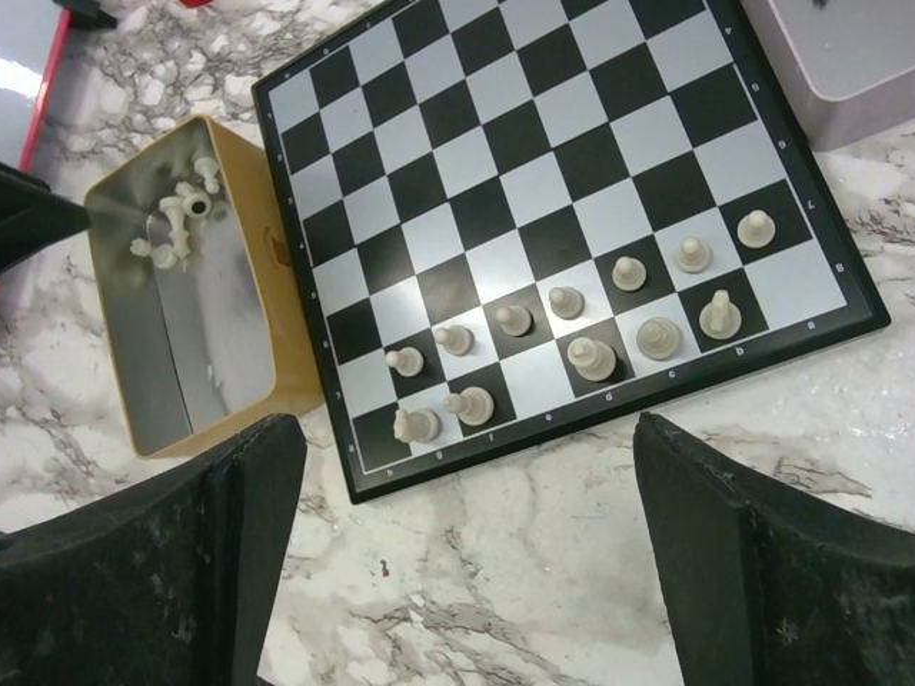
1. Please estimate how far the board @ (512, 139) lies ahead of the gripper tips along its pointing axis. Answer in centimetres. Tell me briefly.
The along-axis distance from the fingertips to the board @ (512, 139) works out to 21.9cm.
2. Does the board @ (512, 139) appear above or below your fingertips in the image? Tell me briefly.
The board @ (512, 139) appears above the fingertips in the image.
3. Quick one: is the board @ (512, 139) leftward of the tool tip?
No
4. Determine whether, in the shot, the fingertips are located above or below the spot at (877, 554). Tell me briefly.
The fingertips appear above the spot at (877, 554) in the shot.
